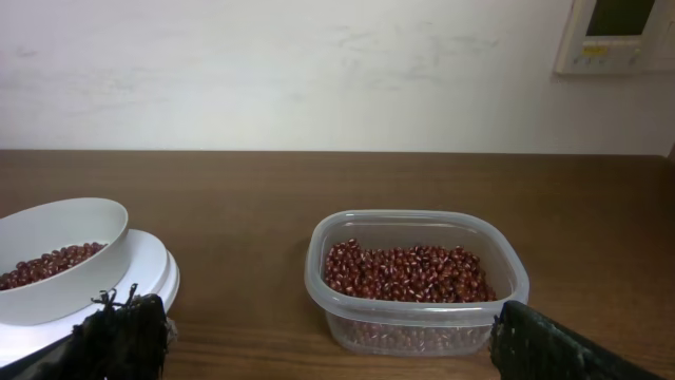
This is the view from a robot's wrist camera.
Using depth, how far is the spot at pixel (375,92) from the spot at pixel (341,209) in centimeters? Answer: 23.1
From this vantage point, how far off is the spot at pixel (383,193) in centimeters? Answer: 49.2
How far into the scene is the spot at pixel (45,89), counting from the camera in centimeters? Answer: 59.5
